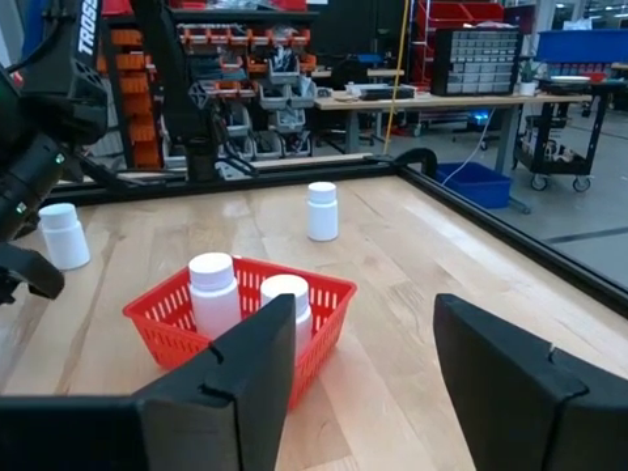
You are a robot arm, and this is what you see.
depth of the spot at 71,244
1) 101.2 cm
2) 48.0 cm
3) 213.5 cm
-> 2) 48.0 cm
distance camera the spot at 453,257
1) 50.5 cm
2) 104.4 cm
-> 1) 50.5 cm
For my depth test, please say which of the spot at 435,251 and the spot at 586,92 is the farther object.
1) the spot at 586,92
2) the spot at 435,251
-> 1) the spot at 586,92
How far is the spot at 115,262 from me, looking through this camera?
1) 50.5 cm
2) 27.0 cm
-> 1) 50.5 cm
